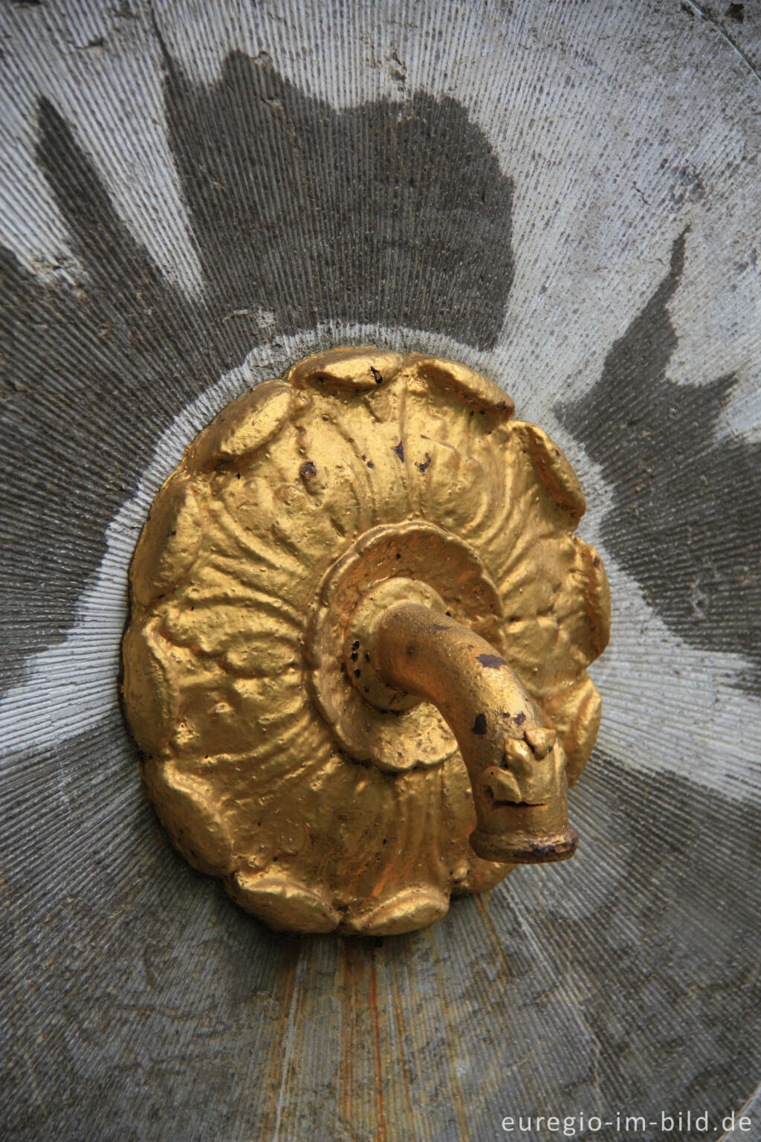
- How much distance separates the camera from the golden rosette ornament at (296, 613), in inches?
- I'd say 16.0 inches.
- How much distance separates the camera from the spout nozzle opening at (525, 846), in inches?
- I'd say 14.0 inches.
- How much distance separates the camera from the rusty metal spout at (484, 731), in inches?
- I'd say 14.3 inches.
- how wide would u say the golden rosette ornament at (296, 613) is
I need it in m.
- roughly 0.208 metres
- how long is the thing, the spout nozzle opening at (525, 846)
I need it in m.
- Approximately 0.033 metres.
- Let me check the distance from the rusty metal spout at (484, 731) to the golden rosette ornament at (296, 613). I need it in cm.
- It comes to 8.2 centimetres.
